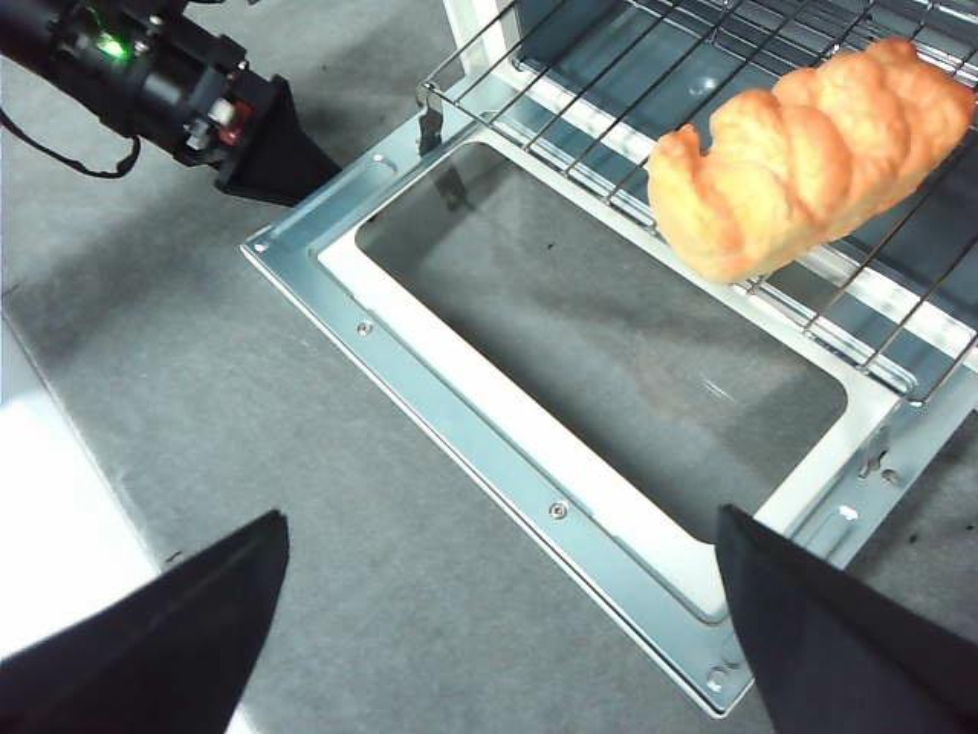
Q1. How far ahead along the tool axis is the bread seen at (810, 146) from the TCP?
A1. 12.5 cm

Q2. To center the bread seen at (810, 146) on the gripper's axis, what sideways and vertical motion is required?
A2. right 9.7 cm, up 5.7 cm

